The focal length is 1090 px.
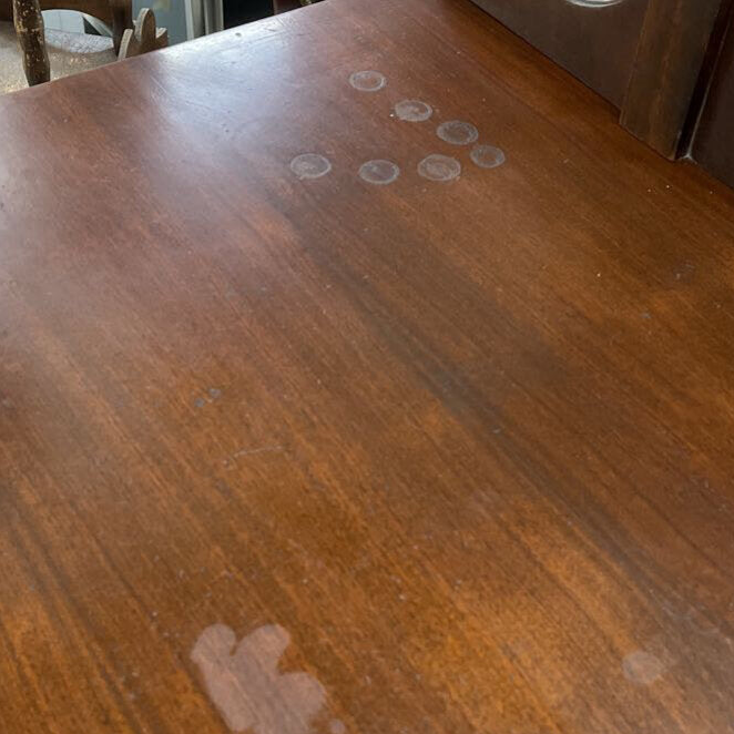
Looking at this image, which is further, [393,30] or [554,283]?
[393,30]

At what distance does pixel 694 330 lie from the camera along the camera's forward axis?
2.04 feet

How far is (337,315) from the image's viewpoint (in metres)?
0.63

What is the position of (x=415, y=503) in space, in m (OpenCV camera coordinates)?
(0.02, 0.07, 0.53)

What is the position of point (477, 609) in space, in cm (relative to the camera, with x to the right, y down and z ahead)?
(5, 11, 48)

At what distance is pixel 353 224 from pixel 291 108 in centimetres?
13

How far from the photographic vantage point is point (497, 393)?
0.58m

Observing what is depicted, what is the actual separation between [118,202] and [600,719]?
0.43 meters

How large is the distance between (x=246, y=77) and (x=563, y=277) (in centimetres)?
30

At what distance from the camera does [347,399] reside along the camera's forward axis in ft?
1.89

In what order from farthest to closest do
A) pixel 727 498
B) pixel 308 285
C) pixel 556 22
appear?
1. pixel 556 22
2. pixel 308 285
3. pixel 727 498

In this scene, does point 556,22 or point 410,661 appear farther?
point 556,22

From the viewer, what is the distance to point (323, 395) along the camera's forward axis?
1.90ft

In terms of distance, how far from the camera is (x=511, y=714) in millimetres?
446

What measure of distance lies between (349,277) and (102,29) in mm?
1437

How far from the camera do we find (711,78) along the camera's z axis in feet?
2.32

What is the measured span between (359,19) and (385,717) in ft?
1.95

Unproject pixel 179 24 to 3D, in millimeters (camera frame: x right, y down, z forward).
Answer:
(-321, -582, 1872)

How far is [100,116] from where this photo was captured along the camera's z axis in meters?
0.77

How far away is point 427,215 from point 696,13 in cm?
21

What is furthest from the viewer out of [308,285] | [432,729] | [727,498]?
[308,285]

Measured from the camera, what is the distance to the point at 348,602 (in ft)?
1.59

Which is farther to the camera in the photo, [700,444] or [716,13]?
[716,13]
